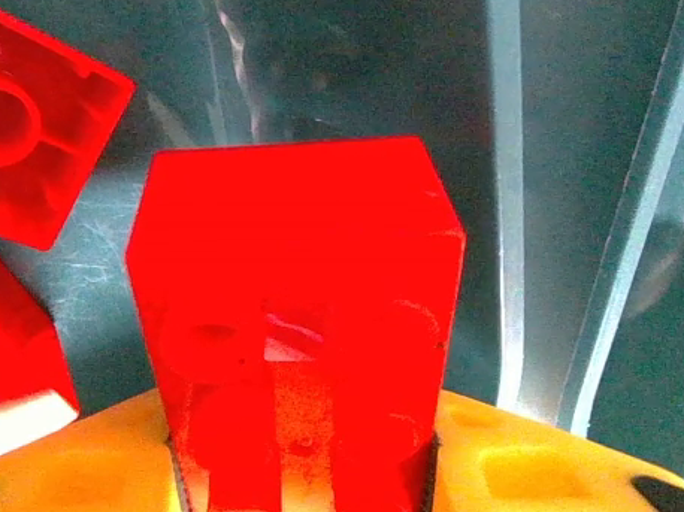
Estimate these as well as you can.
Input: What tool-frame translation puts the tip on the red lego located at column 296, row 279? Give it in m.
Output: 0.001 meters to the left; 0.041 meters up; 0.022 meters back
